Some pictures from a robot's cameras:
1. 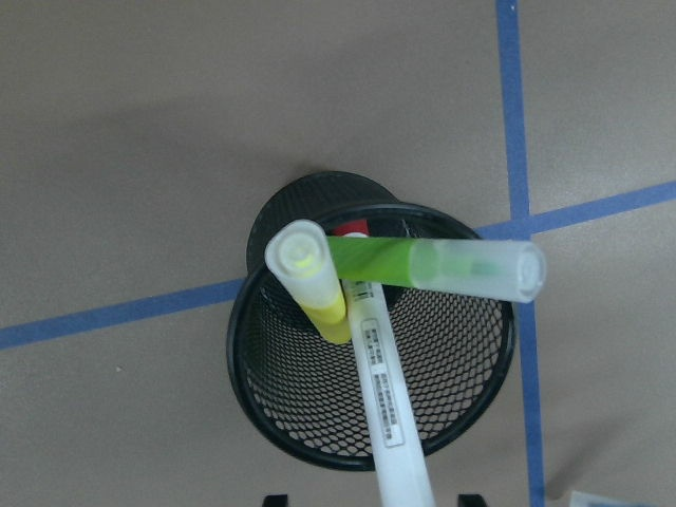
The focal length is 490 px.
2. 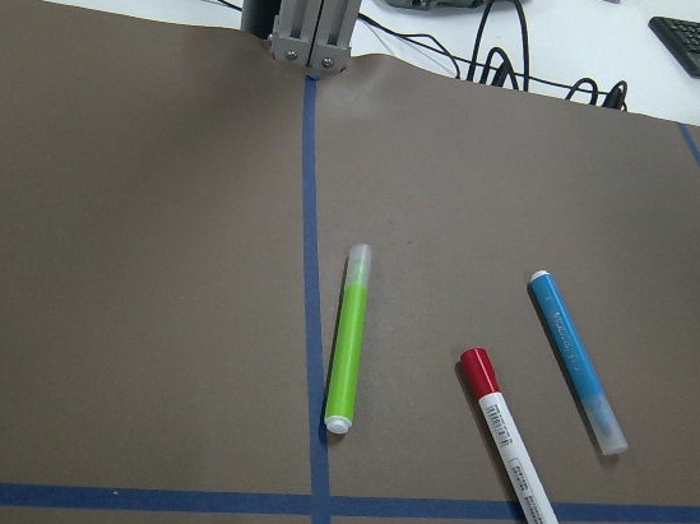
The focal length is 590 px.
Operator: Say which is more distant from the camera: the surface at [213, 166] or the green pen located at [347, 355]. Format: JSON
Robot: {"value": "surface at [213, 166]"}
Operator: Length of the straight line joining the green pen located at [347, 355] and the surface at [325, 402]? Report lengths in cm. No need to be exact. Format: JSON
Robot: {"value_cm": 3}
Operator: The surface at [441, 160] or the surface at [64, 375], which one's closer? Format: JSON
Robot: {"value": "surface at [64, 375]"}
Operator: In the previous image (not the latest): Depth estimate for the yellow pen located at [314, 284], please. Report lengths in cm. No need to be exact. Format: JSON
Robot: {"value_cm": 13}
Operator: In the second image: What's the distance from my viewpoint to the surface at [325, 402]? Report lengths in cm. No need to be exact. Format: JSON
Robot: {"value_cm": 34}
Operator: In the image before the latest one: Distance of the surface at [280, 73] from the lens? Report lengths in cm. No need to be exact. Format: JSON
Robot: {"value_cm": 21}
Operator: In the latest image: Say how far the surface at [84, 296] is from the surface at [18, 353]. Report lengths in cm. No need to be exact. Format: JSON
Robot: {"value_cm": 5}
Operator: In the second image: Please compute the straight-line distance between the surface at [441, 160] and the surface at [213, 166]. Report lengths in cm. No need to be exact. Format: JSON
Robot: {"value_cm": 19}
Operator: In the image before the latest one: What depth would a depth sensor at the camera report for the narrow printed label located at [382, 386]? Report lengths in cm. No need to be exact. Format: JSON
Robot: {"value_cm": 16}
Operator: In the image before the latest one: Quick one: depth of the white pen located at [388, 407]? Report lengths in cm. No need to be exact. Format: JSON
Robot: {"value_cm": 15}
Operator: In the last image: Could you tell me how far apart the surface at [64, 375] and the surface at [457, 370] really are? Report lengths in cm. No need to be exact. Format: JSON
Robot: {"value_cm": 23}
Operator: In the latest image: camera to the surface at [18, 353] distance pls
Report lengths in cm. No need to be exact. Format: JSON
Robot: {"value_cm": 31}
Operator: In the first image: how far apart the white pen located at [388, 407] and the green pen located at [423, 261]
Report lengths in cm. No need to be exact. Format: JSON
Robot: {"value_cm": 5}
